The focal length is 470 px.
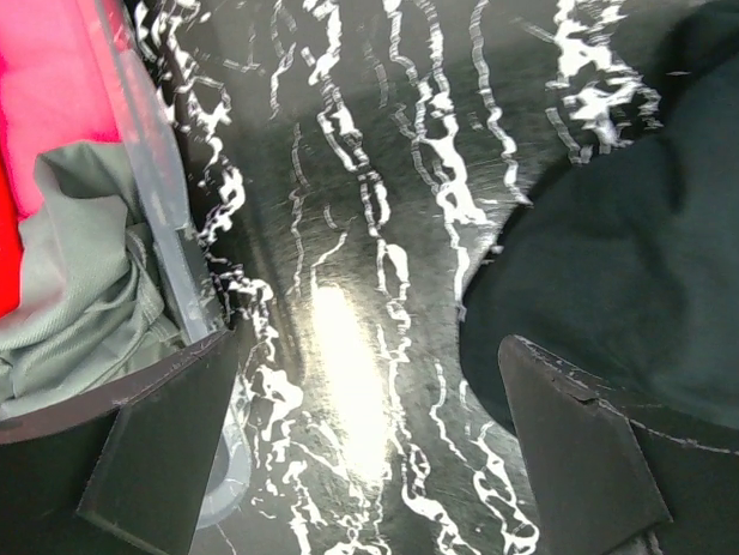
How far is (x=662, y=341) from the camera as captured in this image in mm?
266

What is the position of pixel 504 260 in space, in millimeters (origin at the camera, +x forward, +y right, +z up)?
(308, 90, 11)

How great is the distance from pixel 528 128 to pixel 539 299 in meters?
0.11

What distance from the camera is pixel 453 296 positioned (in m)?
0.33

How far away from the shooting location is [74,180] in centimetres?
26.1

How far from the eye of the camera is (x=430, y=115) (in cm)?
31.0

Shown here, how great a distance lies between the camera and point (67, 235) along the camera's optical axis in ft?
0.79

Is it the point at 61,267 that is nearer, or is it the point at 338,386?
the point at 61,267

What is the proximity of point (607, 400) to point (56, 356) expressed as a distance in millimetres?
290

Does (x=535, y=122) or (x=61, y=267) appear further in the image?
(x=535, y=122)

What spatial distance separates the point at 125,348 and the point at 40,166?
108 millimetres

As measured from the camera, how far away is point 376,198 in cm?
32.1

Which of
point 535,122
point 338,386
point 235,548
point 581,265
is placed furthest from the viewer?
point 235,548

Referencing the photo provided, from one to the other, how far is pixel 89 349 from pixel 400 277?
7.79 inches

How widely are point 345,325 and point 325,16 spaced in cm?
20.8

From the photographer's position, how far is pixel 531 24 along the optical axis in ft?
0.98

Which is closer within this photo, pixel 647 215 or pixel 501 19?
pixel 647 215

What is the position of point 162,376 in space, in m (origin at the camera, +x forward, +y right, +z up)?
(0.103, -0.046, -0.022)

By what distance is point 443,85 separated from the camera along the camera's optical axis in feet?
1.01

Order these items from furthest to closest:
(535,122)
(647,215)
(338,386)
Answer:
(338,386)
(535,122)
(647,215)

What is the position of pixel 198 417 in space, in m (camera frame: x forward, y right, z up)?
(0.117, -0.043, -0.035)

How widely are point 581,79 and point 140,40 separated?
0.29m

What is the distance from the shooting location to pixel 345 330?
1.100ft
